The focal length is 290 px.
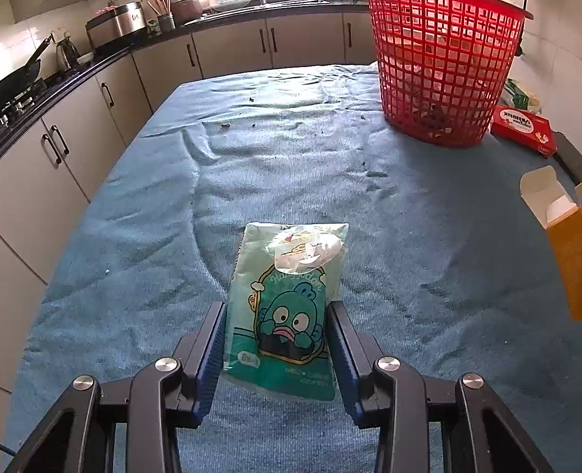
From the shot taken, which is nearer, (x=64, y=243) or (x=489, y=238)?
(x=489, y=238)

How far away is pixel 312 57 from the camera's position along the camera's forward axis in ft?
4.01

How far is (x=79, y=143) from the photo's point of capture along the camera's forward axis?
2.765ft

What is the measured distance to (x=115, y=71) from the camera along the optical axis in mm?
1008

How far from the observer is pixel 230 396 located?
0.14 m

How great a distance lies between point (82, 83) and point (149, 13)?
74.6 cm

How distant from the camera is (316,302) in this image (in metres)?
0.11

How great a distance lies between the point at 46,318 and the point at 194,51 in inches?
56.14

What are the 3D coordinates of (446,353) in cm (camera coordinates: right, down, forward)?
(9.6, 7.1, 14.7)

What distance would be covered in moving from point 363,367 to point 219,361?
0.05m

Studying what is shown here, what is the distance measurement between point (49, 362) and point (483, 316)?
0.32m

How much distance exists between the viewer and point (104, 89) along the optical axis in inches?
37.38

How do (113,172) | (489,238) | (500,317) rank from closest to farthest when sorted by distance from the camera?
1. (500,317)
2. (489,238)
3. (113,172)

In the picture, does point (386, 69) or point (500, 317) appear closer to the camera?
point (500, 317)

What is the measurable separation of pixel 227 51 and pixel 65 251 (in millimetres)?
1333

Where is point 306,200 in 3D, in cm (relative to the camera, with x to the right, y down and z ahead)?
(1.3, -3.0, 24.3)

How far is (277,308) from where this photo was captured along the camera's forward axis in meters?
0.11

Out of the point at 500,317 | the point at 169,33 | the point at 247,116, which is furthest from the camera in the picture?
the point at 169,33

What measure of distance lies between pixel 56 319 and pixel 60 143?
3.009ft

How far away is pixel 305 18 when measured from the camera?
3.493 ft

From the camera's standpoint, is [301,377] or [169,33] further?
[169,33]

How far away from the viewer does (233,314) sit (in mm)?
113

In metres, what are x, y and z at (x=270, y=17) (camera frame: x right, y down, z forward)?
(-0.082, -1.019, 1.058)
